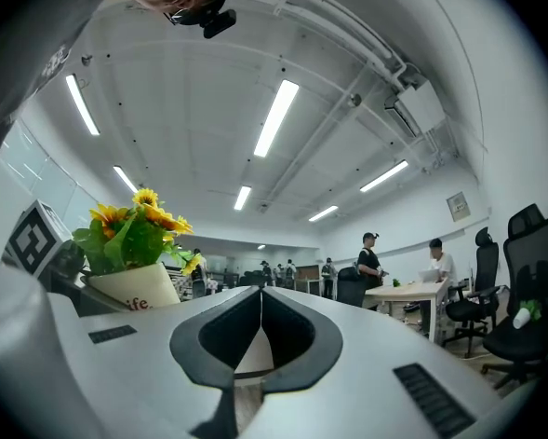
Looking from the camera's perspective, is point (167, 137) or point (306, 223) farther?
point (306, 223)

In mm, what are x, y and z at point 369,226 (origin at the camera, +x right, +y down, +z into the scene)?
(3136, 229, 4135)

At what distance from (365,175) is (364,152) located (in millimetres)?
913

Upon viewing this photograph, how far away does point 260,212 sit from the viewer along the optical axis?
5554 mm

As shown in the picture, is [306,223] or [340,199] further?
[306,223]

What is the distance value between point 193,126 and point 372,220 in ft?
18.007

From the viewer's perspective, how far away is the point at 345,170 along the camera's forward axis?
3362 mm

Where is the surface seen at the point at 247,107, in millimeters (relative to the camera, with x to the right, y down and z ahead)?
(-443, -1977, 2053)

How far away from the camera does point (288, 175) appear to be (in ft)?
11.914

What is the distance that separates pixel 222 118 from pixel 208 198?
3.195 metres

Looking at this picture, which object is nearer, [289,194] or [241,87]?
[241,87]

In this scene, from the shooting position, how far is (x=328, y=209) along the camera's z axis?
4081 millimetres

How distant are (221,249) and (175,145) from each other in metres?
4.077

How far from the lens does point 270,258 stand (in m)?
6.138

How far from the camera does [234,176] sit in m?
3.861

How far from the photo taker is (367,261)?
6.489ft

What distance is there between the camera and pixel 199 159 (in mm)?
3138

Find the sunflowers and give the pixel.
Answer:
(138, 227)
